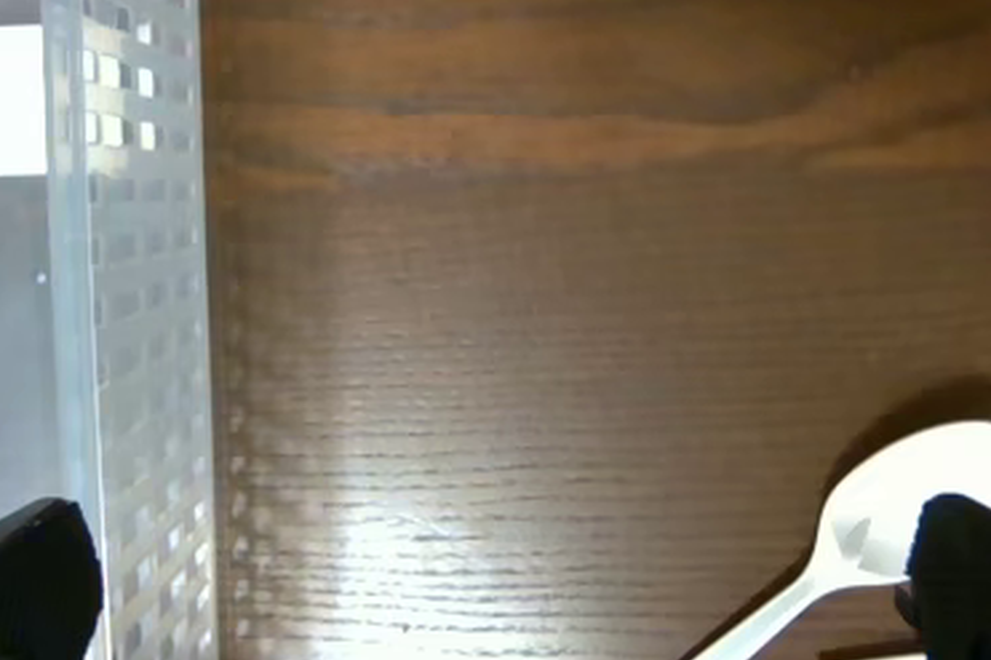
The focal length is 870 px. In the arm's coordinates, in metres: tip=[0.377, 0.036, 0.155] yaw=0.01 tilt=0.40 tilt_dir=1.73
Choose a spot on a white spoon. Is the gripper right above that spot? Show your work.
White spoon: pixel (954, 458)
Where the gripper would land: (522, 350)
Error right in the picture ≈ 0.122 m
Error up in the picture ≈ -0.026 m
Picture right, in the arm's axes = (cos(yaw), sin(yaw)) = (cos(0.01), sin(0.01)) = (1.000, 0.010)
Picture up, in the arm's axes = (-sin(yaw), cos(yaw)) = (-0.010, 1.000)
Move = error right × picture right + error up × picture up = 0.122 × (1.000, 0.010) + (-0.026) × (-0.010, 1.000) = (0.122, -0.025) m
Goal = tip + move = (0.377, 0.036) + (0.122, -0.025) = (0.499, 0.011) m
Distance to move = √(0.122² + (-0.025)²) = 0.125 m
Lined up (within 0.02 m)? 0.125 ≥ 0.02, so no
